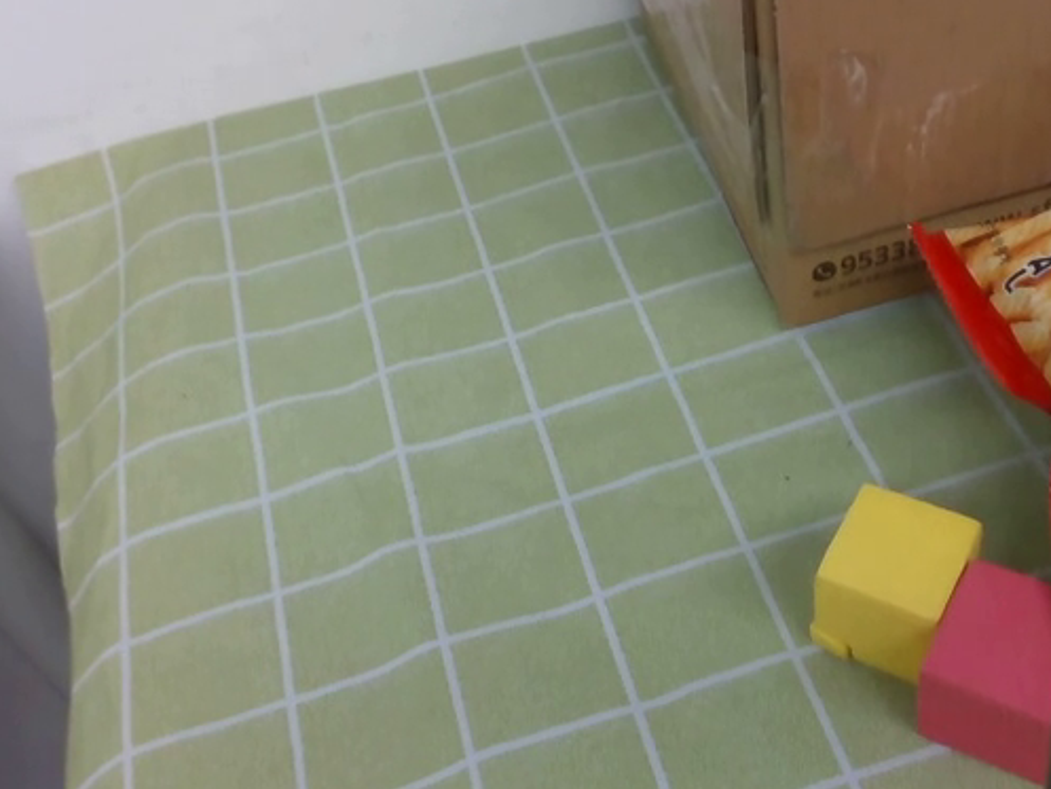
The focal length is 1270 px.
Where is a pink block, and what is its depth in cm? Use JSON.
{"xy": [994, 669], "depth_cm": 32.4}
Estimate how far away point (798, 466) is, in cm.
41.9
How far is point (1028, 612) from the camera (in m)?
0.333
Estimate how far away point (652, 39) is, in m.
0.585
